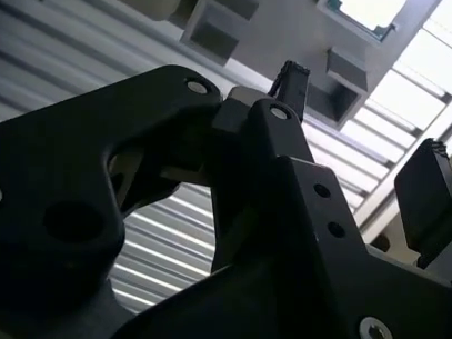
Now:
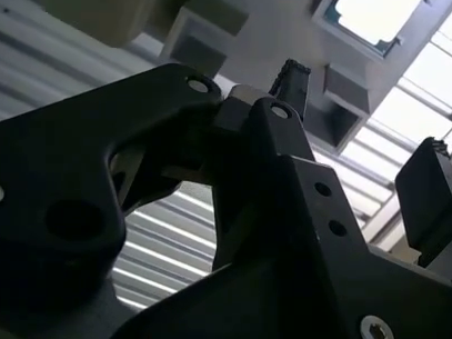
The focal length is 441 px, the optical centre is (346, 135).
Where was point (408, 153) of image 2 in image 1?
[403, 132]
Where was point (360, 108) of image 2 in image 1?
[359, 86]
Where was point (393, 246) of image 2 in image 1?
[390, 221]
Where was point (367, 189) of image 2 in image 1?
[365, 166]
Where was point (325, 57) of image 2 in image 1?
[328, 41]
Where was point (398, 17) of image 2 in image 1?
[393, 5]
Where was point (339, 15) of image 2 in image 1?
[340, 2]
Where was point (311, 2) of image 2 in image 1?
out of view
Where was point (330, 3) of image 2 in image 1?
out of view
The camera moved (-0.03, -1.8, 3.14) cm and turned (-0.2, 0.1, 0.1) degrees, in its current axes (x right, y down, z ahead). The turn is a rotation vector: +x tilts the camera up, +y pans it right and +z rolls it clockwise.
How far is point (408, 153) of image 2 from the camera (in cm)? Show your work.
Same point in image 1: (403, 132)
Lens distortion: small
Corrected for the turn = (403, 132) rotated by (0.2, -0.1, -0.1) degrees = (402, 130)
Disparity in y = 130 − 153 = -23 px
Pixels from centre = 130 − 135 = -5 px
Depth = (focal length × move down − pixels from centre × move ahead) / disparity = (441 × (-1.8) − (-5) × 3.14) / (-23) = (-793.8 − (-15.7)) / (-23) = -778.1 / (-23) = 33.8 cm
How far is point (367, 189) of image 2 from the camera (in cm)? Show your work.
Same point in image 1: (365, 166)
Lens distortion: small
Corrected for the turn = (365, 166) rotated by (0.2, -0.1, -0.1) degrees = (364, 164)
Disparity in y = 164 − 189 = -25 px
Pixels from centre = 164 − 135 = 29 px
Depth = (focal length × move down − pixels from centre × move ahead) / disparity = (441 × (-1.8) − 29 × 3.14) / (-25) = (-793.8 − 91.06) / (-25) = -884.86 / (-25) = 35.4 cm
